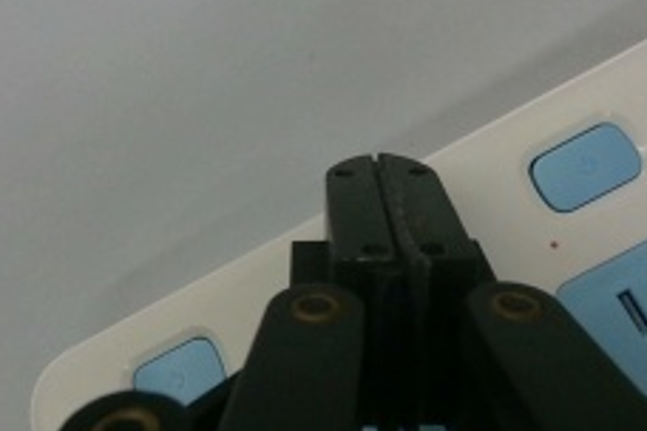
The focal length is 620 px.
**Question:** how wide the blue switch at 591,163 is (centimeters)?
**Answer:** Probably around 1.2 cm.

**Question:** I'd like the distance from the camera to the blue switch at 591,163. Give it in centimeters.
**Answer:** Roughly 11.0 cm.

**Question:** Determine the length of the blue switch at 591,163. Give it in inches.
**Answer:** It comes to about 0.7 in.

